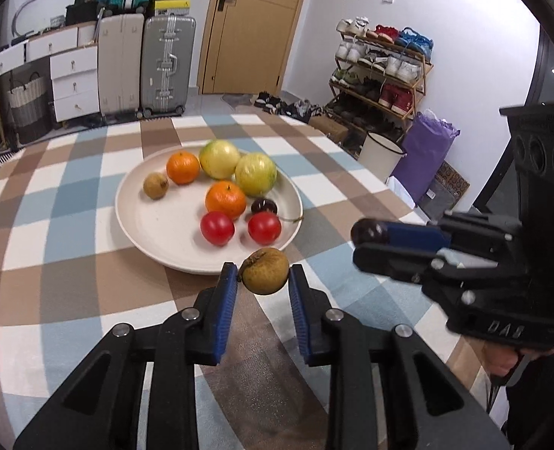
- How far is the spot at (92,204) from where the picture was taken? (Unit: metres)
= 0.24
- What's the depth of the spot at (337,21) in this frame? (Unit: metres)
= 1.90
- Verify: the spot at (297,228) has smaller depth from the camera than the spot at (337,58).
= yes
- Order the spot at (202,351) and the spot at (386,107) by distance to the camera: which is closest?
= spot at (202,351)
